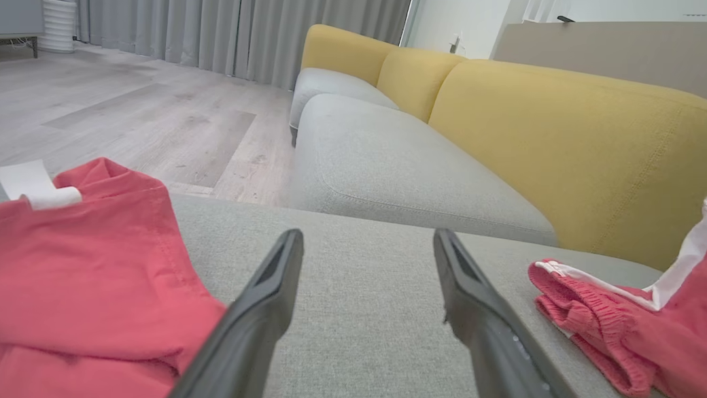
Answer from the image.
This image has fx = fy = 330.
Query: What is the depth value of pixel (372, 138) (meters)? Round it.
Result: 0.87
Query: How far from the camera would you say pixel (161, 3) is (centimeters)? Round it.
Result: 301
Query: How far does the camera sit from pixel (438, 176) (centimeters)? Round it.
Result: 73
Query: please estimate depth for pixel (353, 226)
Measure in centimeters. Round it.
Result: 41
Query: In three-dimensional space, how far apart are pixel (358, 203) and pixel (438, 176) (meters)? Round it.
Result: 0.23
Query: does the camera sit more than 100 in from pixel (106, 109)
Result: No.
